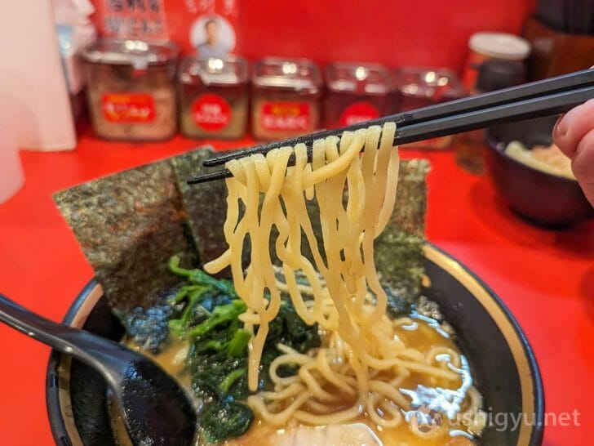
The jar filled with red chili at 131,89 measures 9.1 centimeters across.
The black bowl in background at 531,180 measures 11.6 centimeters across.
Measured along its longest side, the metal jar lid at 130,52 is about 9.7 centimeters.
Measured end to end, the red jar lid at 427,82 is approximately 7.7 centimeters.
